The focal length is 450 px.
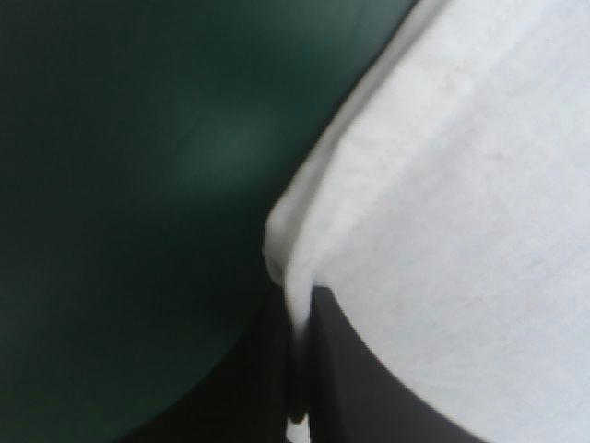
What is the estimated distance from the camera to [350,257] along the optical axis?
0.116 meters

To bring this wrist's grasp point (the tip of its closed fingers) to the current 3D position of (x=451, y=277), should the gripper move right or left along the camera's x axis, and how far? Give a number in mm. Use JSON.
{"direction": "right", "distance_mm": 40}

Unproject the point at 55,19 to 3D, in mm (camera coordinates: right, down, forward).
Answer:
(-49, -37, 95)

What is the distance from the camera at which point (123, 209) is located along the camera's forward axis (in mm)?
107

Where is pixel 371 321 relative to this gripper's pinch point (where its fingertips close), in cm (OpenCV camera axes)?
(1.9, 0.0, 0.0)

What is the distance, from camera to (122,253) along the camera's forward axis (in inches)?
4.38

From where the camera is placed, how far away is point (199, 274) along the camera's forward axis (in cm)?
11.3

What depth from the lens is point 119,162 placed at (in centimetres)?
10.3

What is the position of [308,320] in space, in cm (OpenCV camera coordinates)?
(0.3, 2.7, 10.3)

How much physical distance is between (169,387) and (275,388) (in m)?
0.062

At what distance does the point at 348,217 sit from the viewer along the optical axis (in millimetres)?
112

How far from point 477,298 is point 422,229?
0.027m

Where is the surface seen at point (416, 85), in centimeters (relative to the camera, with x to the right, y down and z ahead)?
(2.8, -2.6, 10.4)

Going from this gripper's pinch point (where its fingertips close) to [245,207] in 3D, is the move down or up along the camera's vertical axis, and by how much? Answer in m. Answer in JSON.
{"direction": "up", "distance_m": 0.030}

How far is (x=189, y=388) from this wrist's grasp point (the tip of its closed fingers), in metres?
0.035

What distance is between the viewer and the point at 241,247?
111 mm

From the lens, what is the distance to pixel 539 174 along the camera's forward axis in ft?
0.373

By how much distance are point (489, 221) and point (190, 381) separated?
8.9cm

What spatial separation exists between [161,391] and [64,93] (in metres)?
0.080

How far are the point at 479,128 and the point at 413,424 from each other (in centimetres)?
7.1

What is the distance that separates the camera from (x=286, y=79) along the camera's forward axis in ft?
0.323

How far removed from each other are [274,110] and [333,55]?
0.017m
